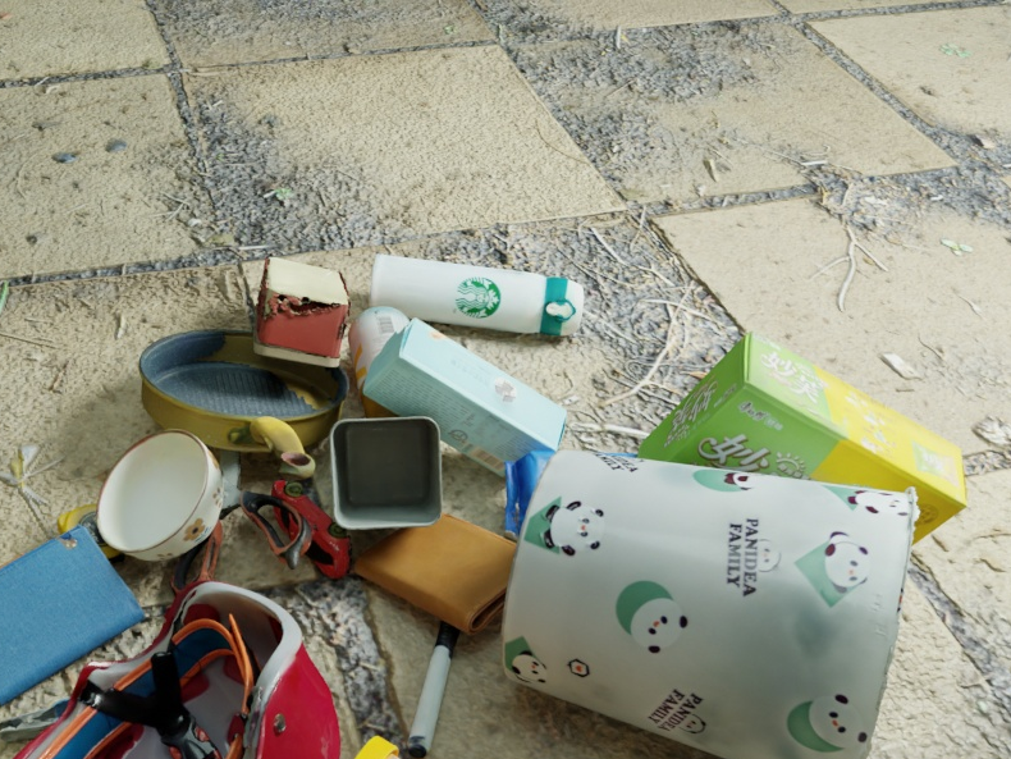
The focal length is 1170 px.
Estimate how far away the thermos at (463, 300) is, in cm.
125.4
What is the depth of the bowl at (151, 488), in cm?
98.6
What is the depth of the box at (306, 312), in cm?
117.2
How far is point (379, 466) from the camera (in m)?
0.960
